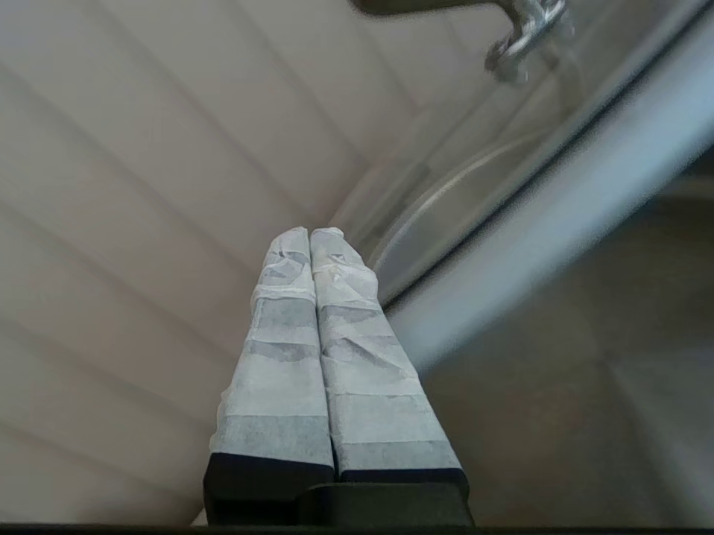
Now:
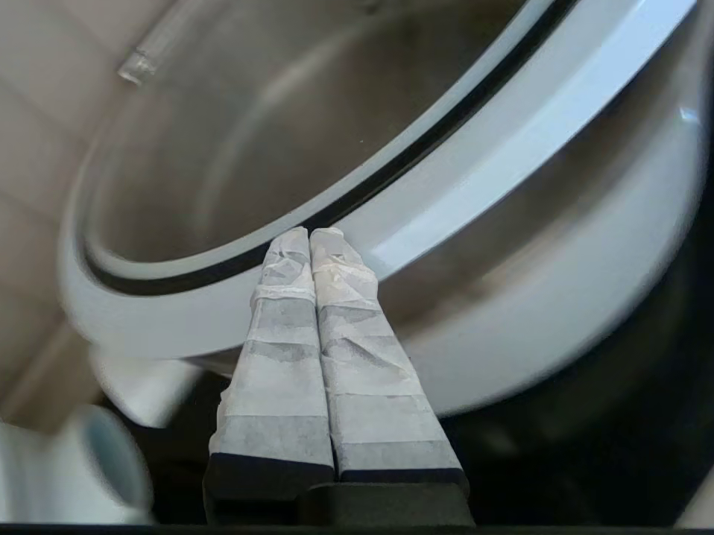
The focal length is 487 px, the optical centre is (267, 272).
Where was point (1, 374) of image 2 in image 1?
[182, 500]
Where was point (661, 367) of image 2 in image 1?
out of view
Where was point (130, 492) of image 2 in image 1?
out of view
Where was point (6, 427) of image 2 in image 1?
out of view
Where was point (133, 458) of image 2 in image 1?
out of view
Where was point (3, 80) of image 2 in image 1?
[223, 247]
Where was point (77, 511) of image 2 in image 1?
out of view
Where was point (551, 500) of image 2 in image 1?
out of view
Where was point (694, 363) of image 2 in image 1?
out of view
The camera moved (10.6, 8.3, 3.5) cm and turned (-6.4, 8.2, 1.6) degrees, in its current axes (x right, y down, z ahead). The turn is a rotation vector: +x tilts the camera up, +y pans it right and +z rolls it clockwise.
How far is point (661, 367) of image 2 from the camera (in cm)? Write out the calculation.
In image 1: out of view, so can't triangulate
Depth ≈ 21.3 cm
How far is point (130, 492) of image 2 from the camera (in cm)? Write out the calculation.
In image 1: out of view, so can't triangulate
Depth ≈ 26.2 cm
